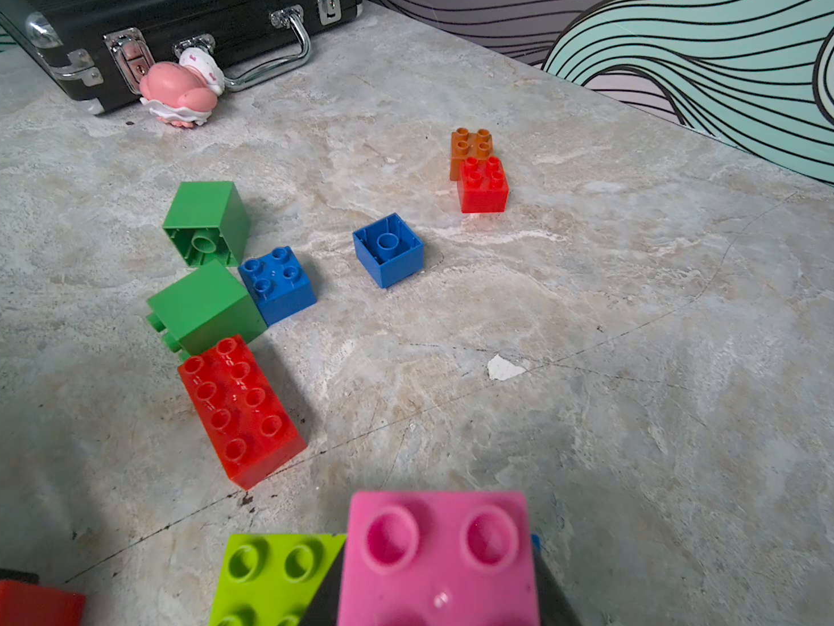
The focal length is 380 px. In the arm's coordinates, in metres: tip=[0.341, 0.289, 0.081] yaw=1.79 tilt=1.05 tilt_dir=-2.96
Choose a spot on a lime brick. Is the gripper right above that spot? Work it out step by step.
Lime brick: pixel (263, 596)
Spot straight below the gripper: (431, 550)
Offset right in the image: about -0.046 m
Offset up in the image: about -0.009 m
Image right, in the arm's axes = (cos(yaw), sin(yaw)) = (cos(1.79), sin(1.79)) = (-0.217, 0.976)
Image up, in the arm's axes = (-sin(yaw), cos(yaw)) = (-0.976, -0.217)
Move = offset right * image right + offset up * image up = -0.046 * (-0.217, 0.976) + (-0.009) * (-0.976, -0.217) = (0.019, -0.043) m
Goal = tip + move = (0.341, 0.289) + (0.019, -0.043) = (0.360, 0.246) m
Length of the move = sqrt(0.019^2 + (-0.043)^2) = 0.047 m
Lined up (within 0.02 m)? 0.047 >= 0.02, so no
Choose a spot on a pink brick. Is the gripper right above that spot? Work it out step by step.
Pink brick: pixel (441, 585)
Spot straight below the gripper: (431, 550)
Offset right in the image: about -0.001 m
Offset up in the image: about -0.008 m
Image right, in the arm's axes = (cos(yaw), sin(yaw)) = (cos(1.79), sin(1.79)) = (-0.217, 0.976)
Image up, in the arm's axes = (-sin(yaw), cos(yaw)) = (-0.976, -0.217)
Move = offset right * image right + offset up * image up = -0.001 * (-0.217, 0.976) + (-0.008) * (-0.976, -0.217) = (0.008, 0.001) m
Goal = tip + move = (0.341, 0.289) + (0.008, 0.001) = (0.349, 0.290) m
Length of the move = sqrt(0.008^2 + 0.001^2) = 0.008 m
Lined up (within 0.02 m)? 0.008 < 0.02, so yes
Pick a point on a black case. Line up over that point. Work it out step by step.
Black case: pixel (169, 29)
Spot straight below the gripper: (431, 550)
Offset right in the image: about -0.224 m
Offset up in the image: about 0.369 m
Image right, in the arm's axes = (cos(yaw), sin(yaw)) = (cos(1.79), sin(1.79)) = (-0.217, 0.976)
Image up, in the arm's axes = (-sin(yaw), cos(yaw)) = (-0.976, -0.217)
Move = offset right * image right + offset up * image up = -0.224 * (-0.217, 0.976) + 0.369 * (-0.976, -0.217) = (-0.312, -0.299) m
Goal = tip + move = (0.341, 0.289) + (-0.312, -0.299) = (0.029, -0.010) m
Length of the move = sqrt((-0.312)^2 + (-0.299)^2) = 0.432 m
Lined up already (within 0.02 m)? 0.432 >= 0.02, so no
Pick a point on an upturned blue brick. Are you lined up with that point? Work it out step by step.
Upturned blue brick: pixel (388, 248)
Spot straight below the gripper: (431, 550)
Offset right in the image: about -0.023 m
Offset up in the image: about 0.160 m
Image right, in the arm's axes = (cos(yaw), sin(yaw)) = (cos(1.79), sin(1.79)) = (-0.217, 0.976)
Image up, in the arm's axes = (-sin(yaw), cos(yaw)) = (-0.976, -0.217)
Move = offset right * image right + offset up * image up = -0.023 * (-0.217, 0.976) + 0.160 * (-0.976, -0.217) = (-0.151, -0.057) m
Goal = tip + move = (0.341, 0.289) + (-0.151, -0.057) = (0.190, 0.232) m
Length of the move = sqrt((-0.151)^2 + (-0.057)^2) = 0.161 m
Lined up (within 0.02 m)? 0.161 >= 0.02, so no
